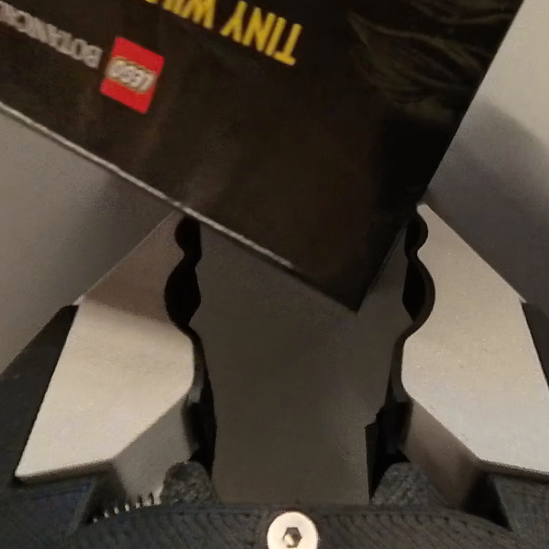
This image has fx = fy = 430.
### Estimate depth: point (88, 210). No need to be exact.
Approximately 20 centimetres

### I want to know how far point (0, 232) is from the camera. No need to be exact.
Approximately 20 centimetres

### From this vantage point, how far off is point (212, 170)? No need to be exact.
Approximately 8 centimetres

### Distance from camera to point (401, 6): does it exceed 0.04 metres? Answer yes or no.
Yes

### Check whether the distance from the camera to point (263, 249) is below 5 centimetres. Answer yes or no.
No

